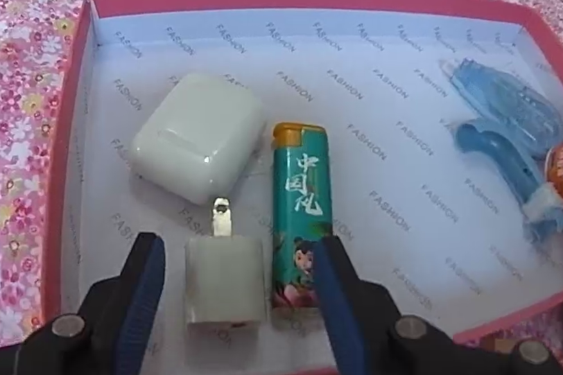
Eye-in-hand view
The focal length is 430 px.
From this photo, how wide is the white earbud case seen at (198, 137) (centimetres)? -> approx. 4.2 cm
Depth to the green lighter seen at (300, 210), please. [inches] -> approx. 6.1 in
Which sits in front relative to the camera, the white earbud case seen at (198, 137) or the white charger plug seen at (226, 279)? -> the white charger plug
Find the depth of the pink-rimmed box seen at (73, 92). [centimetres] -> approx. 16.6 cm
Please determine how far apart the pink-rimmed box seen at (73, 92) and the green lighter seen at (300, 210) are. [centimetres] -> approx. 10.2 cm
